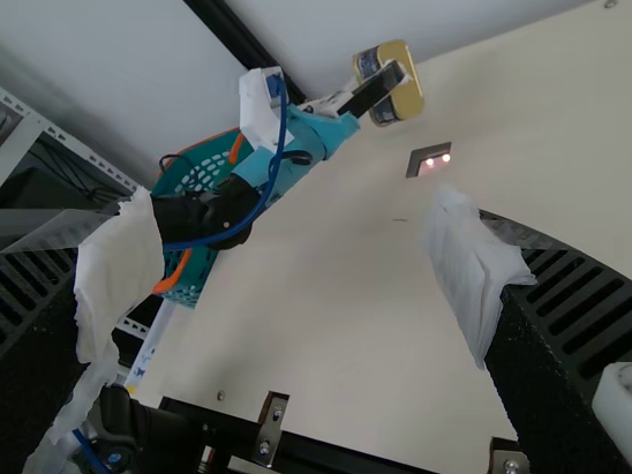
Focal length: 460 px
Find the depth of the surface at (168, 125).
Answer:
About 120.6cm.
Work out whether the surface at (367, 228) or the surface at (424, 264) is the more distant one.
Answer:
The surface at (367, 228) is deeper.
does the surface at (122, 196) sit closer to the lens than the surface at (167, 25) does
Write 1 for yes and 0 for no.
Answer:
0
quick check: the surface at (377, 262) or the surface at (107, 426) closer to cam?
Answer:
That's the surface at (107, 426).
How far apart, point to point, are the surface at (107, 426) and the surface at (367, 228)?
Answer:
Around 38.9cm.
